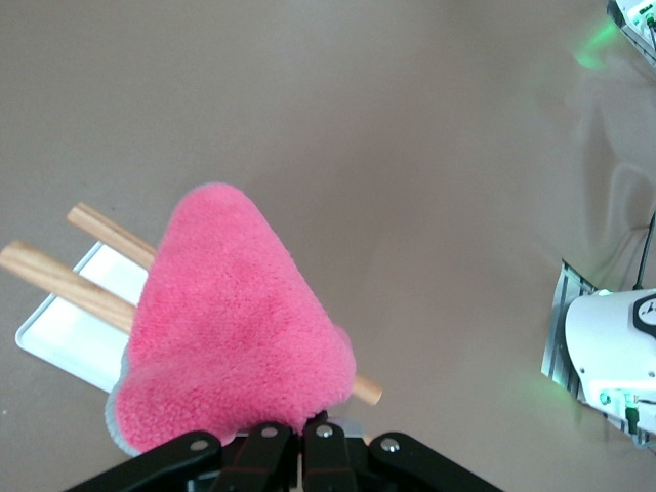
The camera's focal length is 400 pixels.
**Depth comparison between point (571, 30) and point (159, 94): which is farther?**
point (571, 30)

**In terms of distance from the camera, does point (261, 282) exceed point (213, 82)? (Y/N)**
N

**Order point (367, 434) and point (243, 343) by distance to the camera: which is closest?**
point (243, 343)

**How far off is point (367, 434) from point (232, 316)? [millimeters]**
288

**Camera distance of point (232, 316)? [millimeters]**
151

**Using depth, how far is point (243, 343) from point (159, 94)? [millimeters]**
346

